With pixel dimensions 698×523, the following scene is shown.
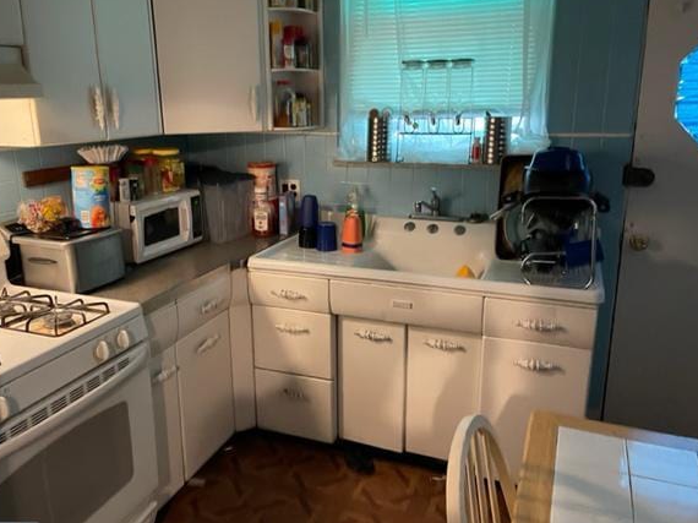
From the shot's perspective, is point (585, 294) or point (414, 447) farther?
point (414, 447)

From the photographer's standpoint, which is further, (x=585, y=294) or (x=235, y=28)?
(x=235, y=28)

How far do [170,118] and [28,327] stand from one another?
41.5 inches

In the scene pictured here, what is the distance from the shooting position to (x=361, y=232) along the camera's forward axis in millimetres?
2607

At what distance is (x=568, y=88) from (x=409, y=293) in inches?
38.9

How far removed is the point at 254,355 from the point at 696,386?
1.74 metres

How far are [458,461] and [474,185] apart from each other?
1.67 m

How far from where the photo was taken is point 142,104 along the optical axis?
7.32 ft

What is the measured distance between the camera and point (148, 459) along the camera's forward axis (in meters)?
1.88

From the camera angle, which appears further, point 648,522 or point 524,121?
point 524,121

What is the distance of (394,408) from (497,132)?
113 cm

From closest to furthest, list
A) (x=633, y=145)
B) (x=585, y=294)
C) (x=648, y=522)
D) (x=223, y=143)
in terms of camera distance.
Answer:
1. (x=648, y=522)
2. (x=585, y=294)
3. (x=633, y=145)
4. (x=223, y=143)

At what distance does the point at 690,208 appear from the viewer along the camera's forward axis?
2319mm

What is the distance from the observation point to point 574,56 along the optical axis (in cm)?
231

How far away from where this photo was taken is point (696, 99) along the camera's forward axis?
225 cm

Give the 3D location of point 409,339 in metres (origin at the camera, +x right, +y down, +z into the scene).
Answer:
(0.22, 0.29, 2.28)

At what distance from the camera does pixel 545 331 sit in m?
2.04

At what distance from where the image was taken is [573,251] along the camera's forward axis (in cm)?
214

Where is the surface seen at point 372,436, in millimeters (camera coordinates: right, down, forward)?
(93, 686, 2439)

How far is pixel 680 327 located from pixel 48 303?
2244mm

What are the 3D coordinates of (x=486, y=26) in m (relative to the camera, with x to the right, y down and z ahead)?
(0.53, -0.90, 2.38)

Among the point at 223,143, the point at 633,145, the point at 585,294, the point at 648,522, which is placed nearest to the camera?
the point at 648,522

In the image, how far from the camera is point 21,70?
1.73 meters
